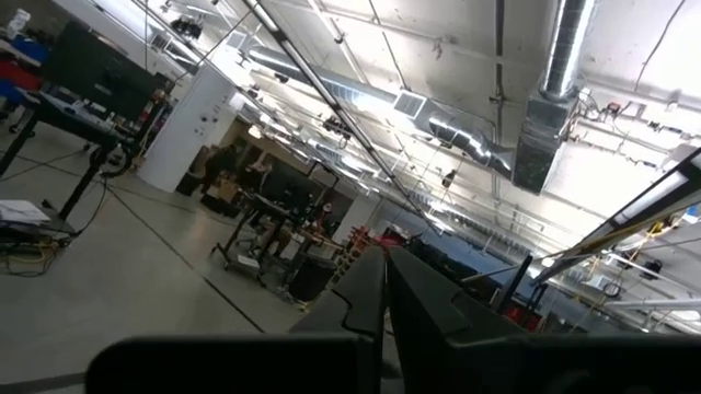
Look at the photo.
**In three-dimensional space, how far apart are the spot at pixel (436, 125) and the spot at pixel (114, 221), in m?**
3.217 m.

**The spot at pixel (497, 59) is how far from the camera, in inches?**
106.2 in.

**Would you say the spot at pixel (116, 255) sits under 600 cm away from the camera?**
Yes.

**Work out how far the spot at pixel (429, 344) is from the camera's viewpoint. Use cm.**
6.5 cm.

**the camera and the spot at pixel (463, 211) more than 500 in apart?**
No.

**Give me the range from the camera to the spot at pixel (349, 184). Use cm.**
506.3 cm.

